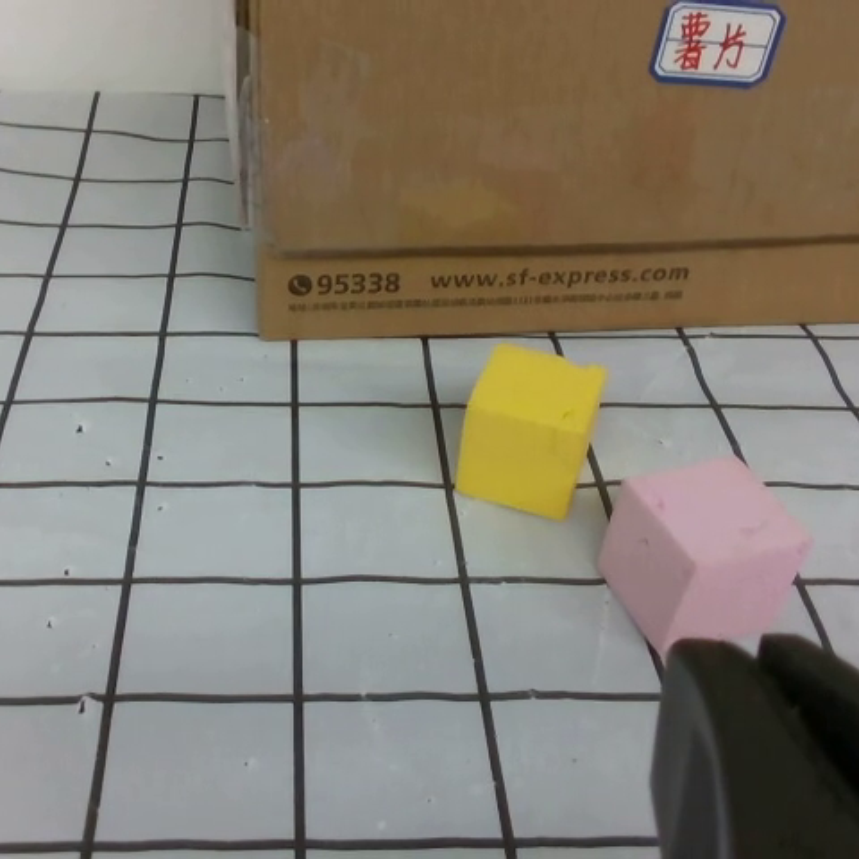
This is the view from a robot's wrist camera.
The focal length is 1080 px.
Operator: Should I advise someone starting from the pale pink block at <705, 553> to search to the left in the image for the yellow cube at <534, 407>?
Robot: Yes.
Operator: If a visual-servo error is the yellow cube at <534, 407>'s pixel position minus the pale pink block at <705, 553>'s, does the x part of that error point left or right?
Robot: Left.
